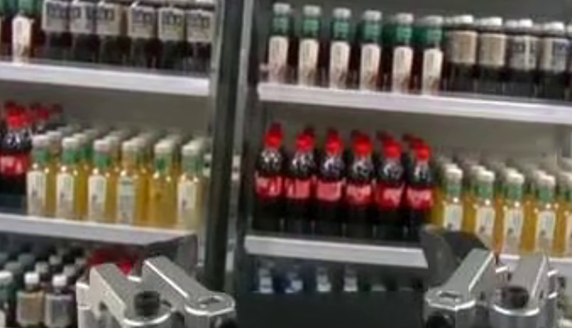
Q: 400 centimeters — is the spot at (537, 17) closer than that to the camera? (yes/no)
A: Yes.
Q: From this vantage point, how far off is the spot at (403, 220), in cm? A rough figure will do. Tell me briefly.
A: The camera is 133 centimeters from the spot at (403, 220).
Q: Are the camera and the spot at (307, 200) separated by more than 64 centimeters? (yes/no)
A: Yes.
